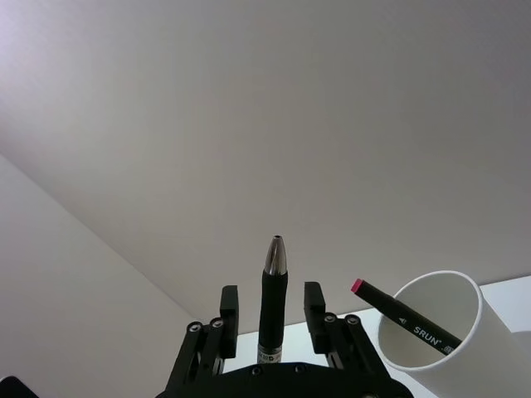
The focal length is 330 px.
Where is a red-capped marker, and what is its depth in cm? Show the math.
Position in the image: (406, 319)
Edges: (399, 325), (411, 307)
Size in the image = sqrt((411 - 399)^2 + (325 - 307)^2) = 22 px
Actual size ≈ 1.8 cm
Depth = focal length * actual size / size in the image = 330 * 1.8 / 22 = 27.0 cm
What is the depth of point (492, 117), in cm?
26.3
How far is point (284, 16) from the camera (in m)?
0.29
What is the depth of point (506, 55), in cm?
23.3
